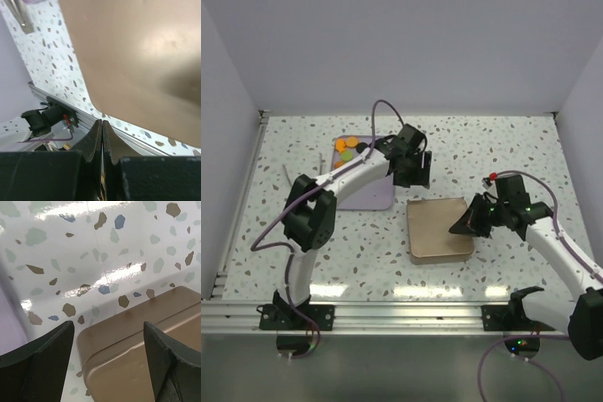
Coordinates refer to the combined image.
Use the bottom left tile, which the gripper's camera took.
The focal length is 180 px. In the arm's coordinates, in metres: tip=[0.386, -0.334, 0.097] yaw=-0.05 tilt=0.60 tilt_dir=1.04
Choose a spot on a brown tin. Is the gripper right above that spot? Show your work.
Brown tin: pixel (126, 370)
Where the gripper would land: (91, 296)
Gap right in the image: about 0.023 m
Gap up in the image: about -0.064 m
Image right, in the arm's axes = (cos(yaw), sin(yaw)) = (cos(-0.05), sin(-0.05)) = (0.999, -0.050)
Image up, in the arm's axes = (-sin(yaw), cos(yaw)) = (0.050, 0.999)
Move = gap right * image right + gap up * image up = 0.023 * (0.999, -0.050) + (-0.064) * (0.050, 0.999) = (0.020, -0.065) m
Goal = tip + move = (0.386, -0.334) + (0.020, -0.065) = (0.406, -0.399) m
Distance to move = sqrt(0.020^2 + (-0.065)^2) = 0.068 m
Lined up (within 0.02 m)? 0.068 >= 0.02, so no
